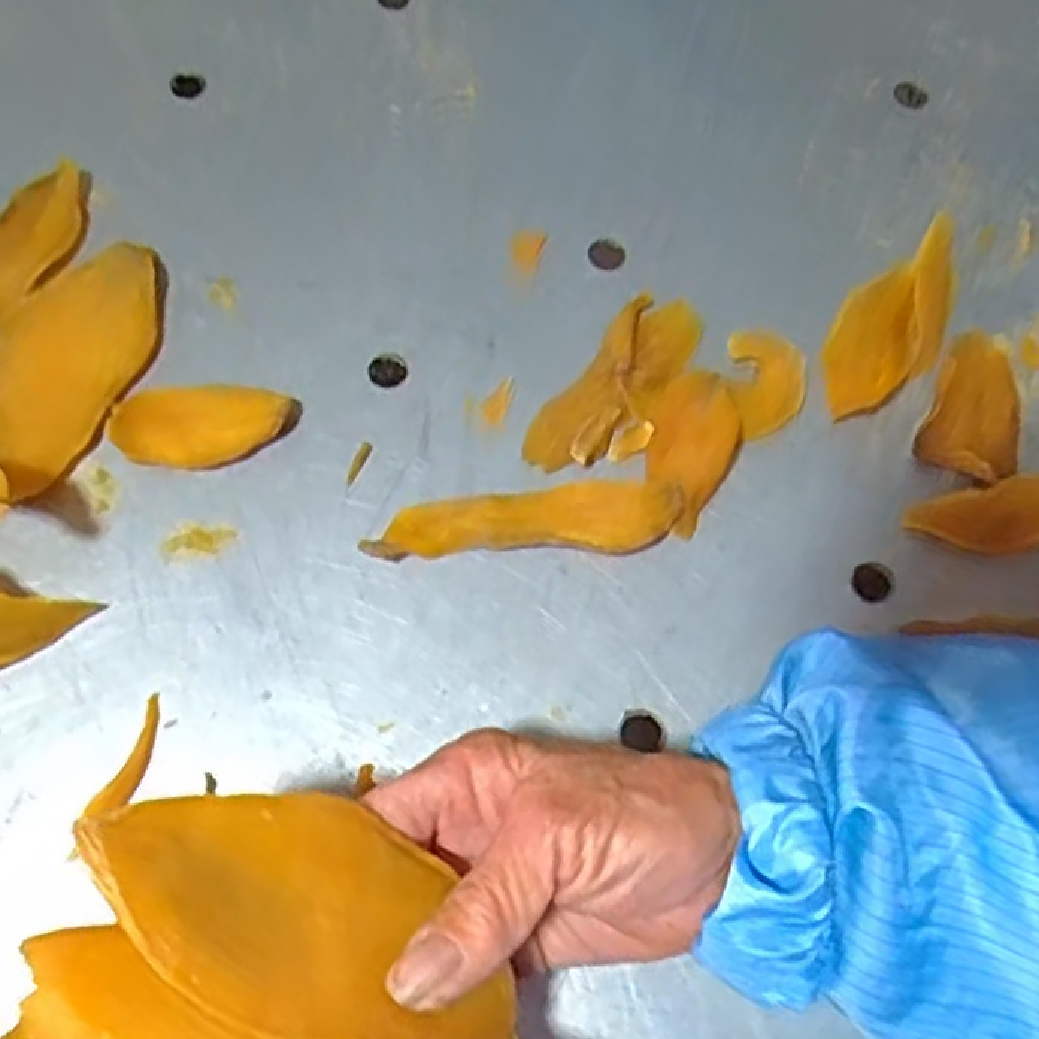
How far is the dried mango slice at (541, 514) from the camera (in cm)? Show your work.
Endpoints: (390, 522), (679, 516)
True size ≈ 10.6 cm
Size in pixels = √((679 − 390)² + (522 − 516)²) = 289 px
Focal length ≈ 1020 px
Depth = focal length × true size / size in pixels = 1020 × 10.6 / 289 = 37.4 cm
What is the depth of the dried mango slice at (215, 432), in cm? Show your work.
Endpoints: (106, 426), (293, 426)
True size ≈ 7.1 cm
Size in pixels = 293 − 106 = 187 px
Depth = focal length × true size / size in pixels = 1020 × 7.1 / 187 = 38.7 cm
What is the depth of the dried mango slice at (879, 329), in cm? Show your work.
Endpoints: (948, 213), (834, 420)
True size ≈ 9.5 cm
Size in pixels = √((948 − 834)² + (420 − 213)²) = 236 px
Depth = focal length × true size / size in pixels = 1020 × 9.5 / 236 = 41.1 cm
